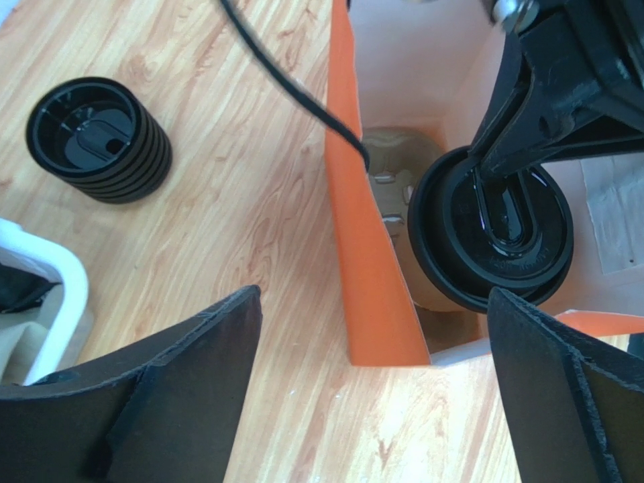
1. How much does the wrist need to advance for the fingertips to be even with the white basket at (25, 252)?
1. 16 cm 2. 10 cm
2.
